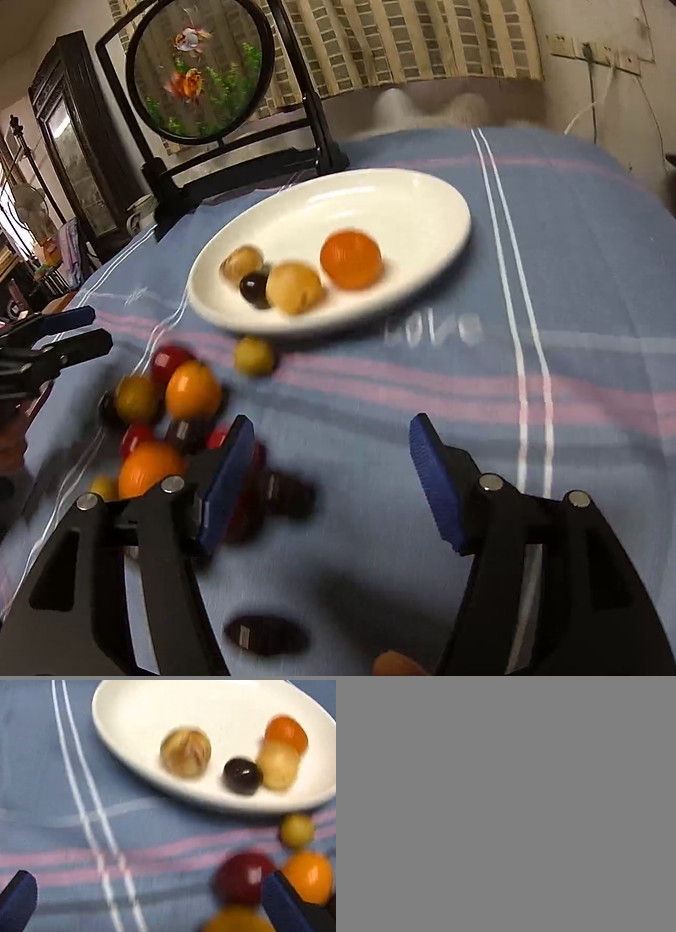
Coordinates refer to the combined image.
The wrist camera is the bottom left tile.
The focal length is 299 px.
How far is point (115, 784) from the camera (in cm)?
22.8
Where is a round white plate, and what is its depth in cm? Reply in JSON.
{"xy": [149, 685], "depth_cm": 32.3}
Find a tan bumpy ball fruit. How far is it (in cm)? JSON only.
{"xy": [186, 751], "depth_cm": 21.8}
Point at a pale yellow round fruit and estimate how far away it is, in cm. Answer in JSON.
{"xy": [278, 765], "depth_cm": 21.6}
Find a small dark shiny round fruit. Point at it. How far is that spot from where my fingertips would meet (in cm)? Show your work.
Where the fingertips would meet: at (147, 867), depth ~ 13.1 cm
Small dark shiny round fruit: at (242, 774), depth ~ 21.1 cm
Forward = object depth - fingertip depth = 21.1 - 13.1 = 8.0 cm
Right of the fingertips ~ 6.9 cm
Down from the fingertips ~ -4.5 cm
Distance = sqrt(forward**2 + right**2 + down**2) = sqrt(8.0**2 + 6.9**2 + (-4.5)**2) = 11.5 cm
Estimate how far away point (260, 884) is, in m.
0.150
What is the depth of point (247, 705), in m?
0.327
